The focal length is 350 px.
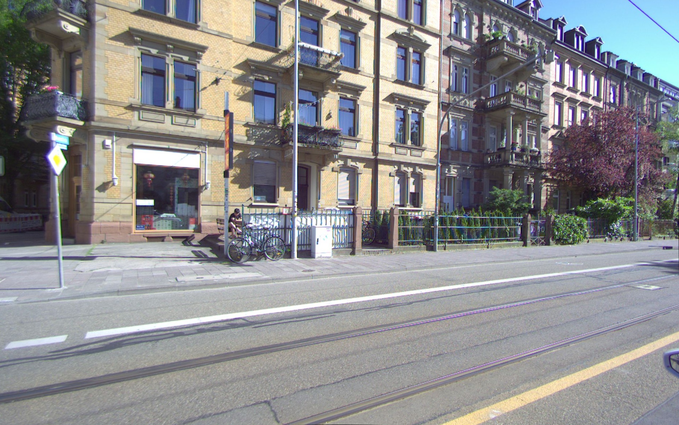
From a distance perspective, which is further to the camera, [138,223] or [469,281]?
[138,223]

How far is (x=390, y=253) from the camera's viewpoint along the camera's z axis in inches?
475

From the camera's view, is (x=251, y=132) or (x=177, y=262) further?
(x=251, y=132)

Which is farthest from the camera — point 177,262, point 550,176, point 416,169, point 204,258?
point 550,176

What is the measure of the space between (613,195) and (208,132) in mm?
24060

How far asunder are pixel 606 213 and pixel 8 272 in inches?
1076

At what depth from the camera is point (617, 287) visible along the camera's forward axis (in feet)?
24.3

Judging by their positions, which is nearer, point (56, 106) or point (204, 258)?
point (204, 258)

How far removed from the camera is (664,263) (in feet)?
37.8

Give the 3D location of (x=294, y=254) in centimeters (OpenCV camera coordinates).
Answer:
(-150, 119, 1085)

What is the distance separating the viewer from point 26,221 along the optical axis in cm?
2457

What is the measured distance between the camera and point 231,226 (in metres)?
13.4

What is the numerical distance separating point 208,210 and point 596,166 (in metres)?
23.7

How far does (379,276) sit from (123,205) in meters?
11.1

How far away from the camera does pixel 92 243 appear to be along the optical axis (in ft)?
39.1

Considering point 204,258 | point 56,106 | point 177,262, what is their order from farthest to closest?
point 56,106 > point 204,258 > point 177,262

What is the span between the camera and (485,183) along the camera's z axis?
80.6 feet

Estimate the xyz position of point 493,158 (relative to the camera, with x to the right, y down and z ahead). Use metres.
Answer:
(10.35, -3.72, 23.86)

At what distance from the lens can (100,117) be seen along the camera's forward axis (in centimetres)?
1326

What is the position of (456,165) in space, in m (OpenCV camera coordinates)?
(7.66, -3.17, 23.39)

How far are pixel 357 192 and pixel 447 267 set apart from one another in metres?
10.2

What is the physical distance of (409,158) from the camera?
20995mm

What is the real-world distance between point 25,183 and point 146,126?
98.1 ft
